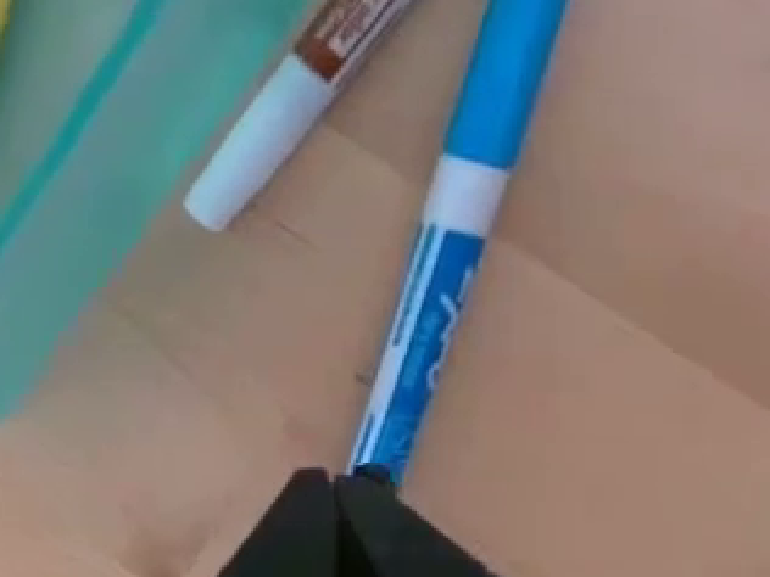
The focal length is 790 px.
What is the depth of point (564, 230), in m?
0.13
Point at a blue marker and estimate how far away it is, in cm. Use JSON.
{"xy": [471, 205], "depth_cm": 12.3}
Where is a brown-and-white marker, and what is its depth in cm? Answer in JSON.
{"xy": [310, 71], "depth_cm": 12.5}
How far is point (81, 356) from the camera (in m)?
0.15
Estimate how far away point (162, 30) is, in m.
0.13
